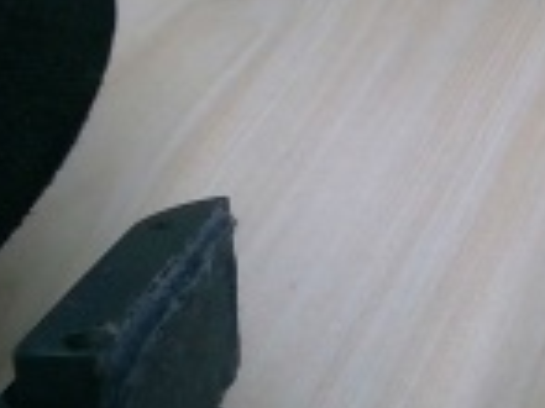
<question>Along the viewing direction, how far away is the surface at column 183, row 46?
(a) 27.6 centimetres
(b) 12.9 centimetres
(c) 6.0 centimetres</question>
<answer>a</answer>
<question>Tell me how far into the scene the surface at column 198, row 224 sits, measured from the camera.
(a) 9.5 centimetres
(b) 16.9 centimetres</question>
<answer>a</answer>
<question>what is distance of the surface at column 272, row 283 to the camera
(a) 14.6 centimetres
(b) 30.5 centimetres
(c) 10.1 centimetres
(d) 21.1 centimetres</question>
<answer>d</answer>
